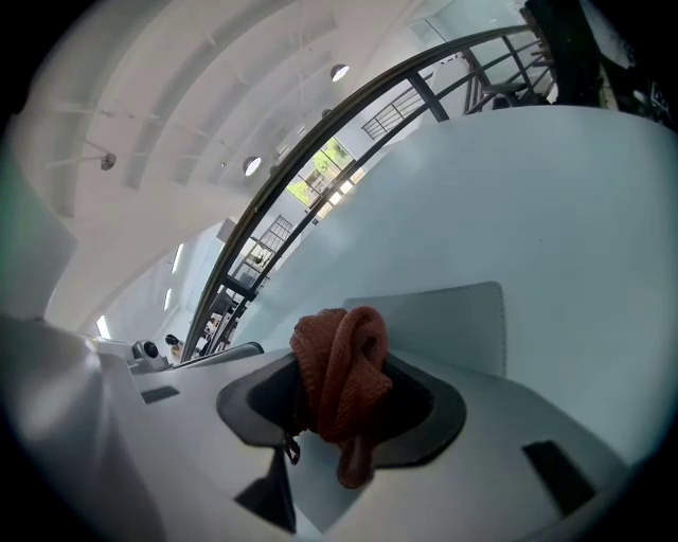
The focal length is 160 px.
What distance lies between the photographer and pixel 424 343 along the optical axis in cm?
10.1

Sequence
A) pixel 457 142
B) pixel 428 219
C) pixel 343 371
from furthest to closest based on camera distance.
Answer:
pixel 457 142 > pixel 428 219 > pixel 343 371

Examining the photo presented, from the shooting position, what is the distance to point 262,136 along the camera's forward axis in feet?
11.590

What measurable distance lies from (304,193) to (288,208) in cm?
83.6

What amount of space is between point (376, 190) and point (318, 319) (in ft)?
1.199

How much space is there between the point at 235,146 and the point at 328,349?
5230mm

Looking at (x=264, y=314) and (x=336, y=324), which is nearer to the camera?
(x=336, y=324)

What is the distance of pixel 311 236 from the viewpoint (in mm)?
558

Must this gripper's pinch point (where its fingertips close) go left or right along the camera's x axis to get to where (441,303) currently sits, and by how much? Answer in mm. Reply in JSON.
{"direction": "right", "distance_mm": 82}

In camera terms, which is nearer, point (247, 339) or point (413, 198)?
point (413, 198)

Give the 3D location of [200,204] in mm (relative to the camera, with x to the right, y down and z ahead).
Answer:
(-3472, -1555, 3002)

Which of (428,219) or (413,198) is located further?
(413,198)

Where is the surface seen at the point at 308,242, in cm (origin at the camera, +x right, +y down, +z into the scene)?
(-11.5, -8.6, 53.6)

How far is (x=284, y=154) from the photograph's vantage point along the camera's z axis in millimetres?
4554

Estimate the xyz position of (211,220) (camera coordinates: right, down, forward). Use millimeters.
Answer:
(-3216, -1167, 3193)

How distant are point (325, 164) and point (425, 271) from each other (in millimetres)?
6910

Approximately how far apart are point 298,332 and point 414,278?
0.370 feet

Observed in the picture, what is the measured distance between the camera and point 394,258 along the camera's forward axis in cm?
18.0

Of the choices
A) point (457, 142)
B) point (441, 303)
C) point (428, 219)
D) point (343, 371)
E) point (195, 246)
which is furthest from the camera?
point (195, 246)

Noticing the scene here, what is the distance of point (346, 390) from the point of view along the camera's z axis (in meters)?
0.064

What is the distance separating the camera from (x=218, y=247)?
432.0 cm

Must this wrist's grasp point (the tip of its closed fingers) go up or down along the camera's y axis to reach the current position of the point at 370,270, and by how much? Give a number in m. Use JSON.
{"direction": "up", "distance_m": 0.050}

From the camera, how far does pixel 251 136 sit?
3.239m

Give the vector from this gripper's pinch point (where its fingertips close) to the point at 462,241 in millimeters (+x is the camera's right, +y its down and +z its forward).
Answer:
(115, -77, 17)

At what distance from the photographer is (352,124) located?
4.759 m

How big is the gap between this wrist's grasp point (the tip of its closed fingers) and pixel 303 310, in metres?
0.179

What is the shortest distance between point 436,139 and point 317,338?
0.488 metres
